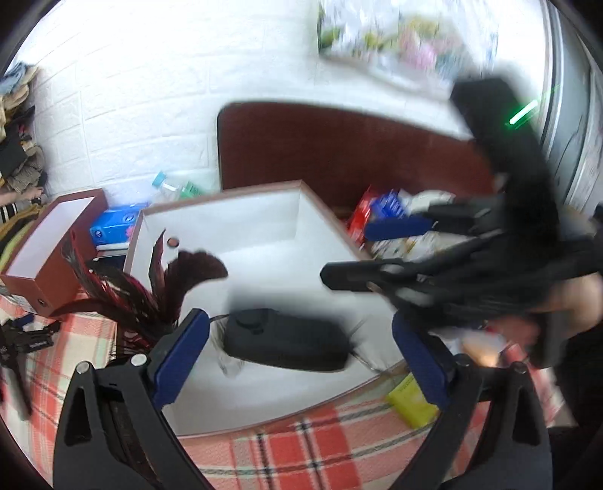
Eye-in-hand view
1. How far is point (321, 424) from where the picture was taken, in centimeters?
20.2 centimeters
2. How far is point (241, 366) from where the picture was taken, in centimeters?
24.9 centimeters
3. How far is point (226, 79) from where the picture was taken, in centimeters?
31.4 centimeters
4. How far is point (241, 388) from where the picture was taken, in centimeters?
22.7 centimeters
